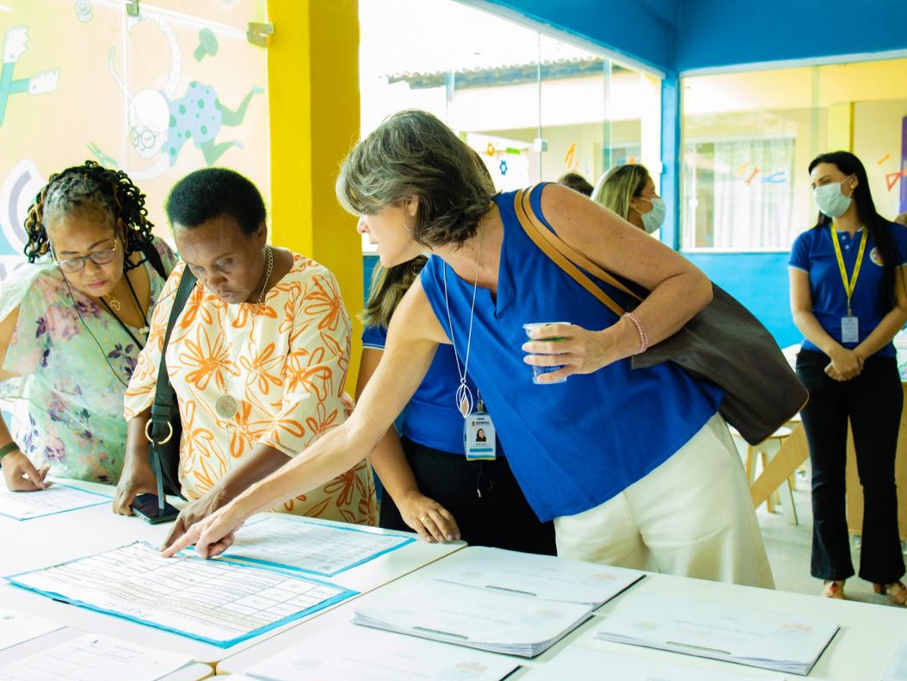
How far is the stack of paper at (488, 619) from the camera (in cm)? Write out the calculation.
Edges: (366, 601), (568, 634)
Actual size across the view ≈ 30.0 cm
Size in pixels = √((568 − 366)² + (634 − 601)²) = 205 px
Focal length ≈ 920 px
Distance = focal length × actual size / size in pixels = 920 × 30.0 / 205 = 134.6 cm
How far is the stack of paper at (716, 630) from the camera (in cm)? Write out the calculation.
Edges: (608, 616), (824, 651)
Actual size across the view ≈ 30.1 cm
Size in pixels = √((824 − 608)² + (651 − 616)²) = 219 px
Distance = focal length × actual size / size in pixels = 920 × 30.1 / 219 = 126.4 cm
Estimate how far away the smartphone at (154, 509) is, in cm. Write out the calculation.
Edges: (134, 498), (173, 521)
Actual size across the view ≈ 10.0 cm
Size in pixels = √((173 − 134)² + (521 − 498)²) = 45 px
Distance = focal length × actual size / size in pixels = 920 × 10.0 / 45 = 204.4 cm
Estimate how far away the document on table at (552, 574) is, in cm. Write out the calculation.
Edges: (433, 578), (644, 574)
Actual size across the view ≈ 35.5 cm
Size in pixels = √((644 − 433)² + (578 − 574)²) = 211 px
Distance = focal length × actual size / size in pixels = 920 × 35.5 / 211 = 154.8 cm
